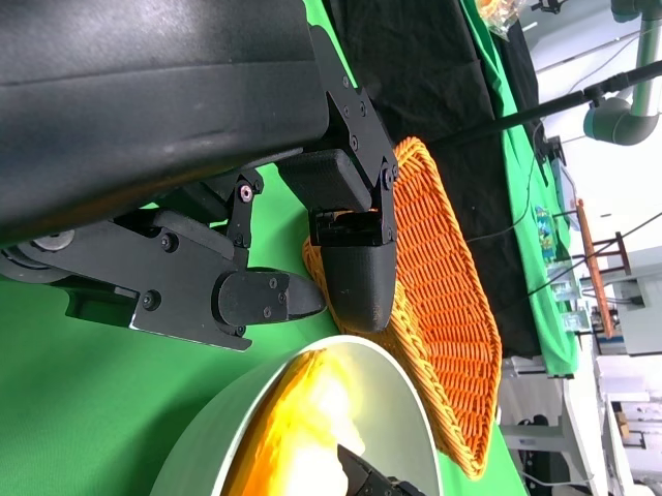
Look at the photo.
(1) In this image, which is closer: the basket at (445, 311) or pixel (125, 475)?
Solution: pixel (125, 475)
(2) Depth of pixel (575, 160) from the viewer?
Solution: 179.4 centimeters
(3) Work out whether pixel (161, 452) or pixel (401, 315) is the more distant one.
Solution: pixel (401, 315)
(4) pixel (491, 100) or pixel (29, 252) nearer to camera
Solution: pixel (29, 252)
